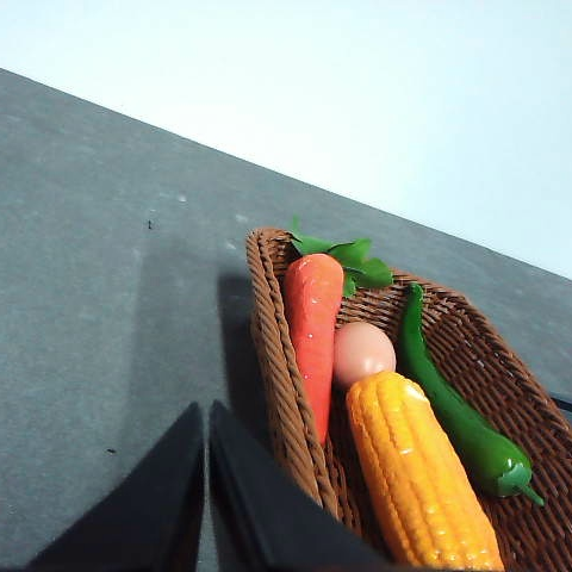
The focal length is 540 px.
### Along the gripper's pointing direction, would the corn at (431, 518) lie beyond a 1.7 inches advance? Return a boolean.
true

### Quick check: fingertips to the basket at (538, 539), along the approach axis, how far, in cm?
12.1 centimetres

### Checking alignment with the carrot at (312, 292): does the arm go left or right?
right

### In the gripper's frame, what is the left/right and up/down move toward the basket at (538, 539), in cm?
17.7 centimetres right; 15.9 centimetres down

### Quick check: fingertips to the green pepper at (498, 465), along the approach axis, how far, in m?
0.143 metres

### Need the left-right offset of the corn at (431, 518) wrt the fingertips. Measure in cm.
9.6 centimetres right

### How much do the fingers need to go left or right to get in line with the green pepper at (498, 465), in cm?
16.0 centimetres right

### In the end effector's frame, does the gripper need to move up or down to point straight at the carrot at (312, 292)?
down

